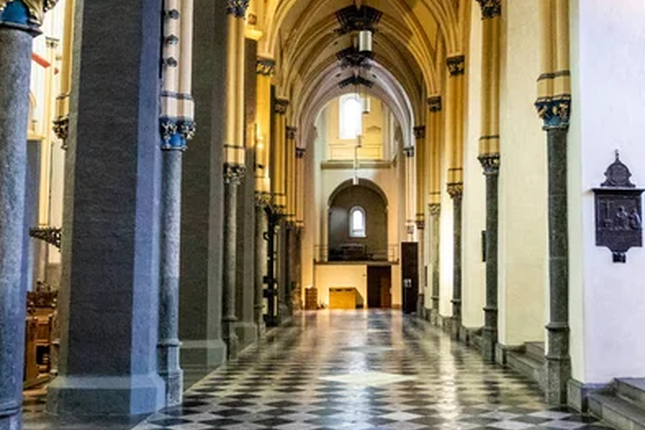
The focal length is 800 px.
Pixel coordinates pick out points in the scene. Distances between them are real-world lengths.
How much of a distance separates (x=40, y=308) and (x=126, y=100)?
13.4 ft

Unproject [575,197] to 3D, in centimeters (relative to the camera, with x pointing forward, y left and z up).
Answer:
(855, -272, 19)

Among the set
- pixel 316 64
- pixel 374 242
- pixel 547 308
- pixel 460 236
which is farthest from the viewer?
pixel 374 242

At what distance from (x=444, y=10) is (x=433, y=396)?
12471 mm

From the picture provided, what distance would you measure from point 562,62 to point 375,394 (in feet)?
14.3

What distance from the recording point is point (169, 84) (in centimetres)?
871

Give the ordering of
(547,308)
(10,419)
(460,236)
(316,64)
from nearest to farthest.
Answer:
(10,419), (547,308), (460,236), (316,64)

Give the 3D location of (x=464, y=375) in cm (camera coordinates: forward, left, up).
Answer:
(1136, -200, -226)

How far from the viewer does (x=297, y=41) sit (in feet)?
84.6

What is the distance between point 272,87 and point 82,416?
17404 mm

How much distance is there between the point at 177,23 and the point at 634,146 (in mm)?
5120

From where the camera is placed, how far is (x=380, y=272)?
1563 inches

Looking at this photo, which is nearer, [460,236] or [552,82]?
[552,82]

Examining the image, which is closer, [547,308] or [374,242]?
[547,308]

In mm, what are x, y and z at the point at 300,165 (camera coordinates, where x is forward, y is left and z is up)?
(33489, 915, 2057)

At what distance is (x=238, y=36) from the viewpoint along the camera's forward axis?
44.8ft

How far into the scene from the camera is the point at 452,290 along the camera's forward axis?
63.0ft

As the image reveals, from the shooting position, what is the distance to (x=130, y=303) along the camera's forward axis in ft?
25.2

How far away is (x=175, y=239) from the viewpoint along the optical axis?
8994mm

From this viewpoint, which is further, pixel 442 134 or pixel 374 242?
pixel 374 242

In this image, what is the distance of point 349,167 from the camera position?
139ft

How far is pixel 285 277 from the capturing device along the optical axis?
2793 cm

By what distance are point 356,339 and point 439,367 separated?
18.4 feet
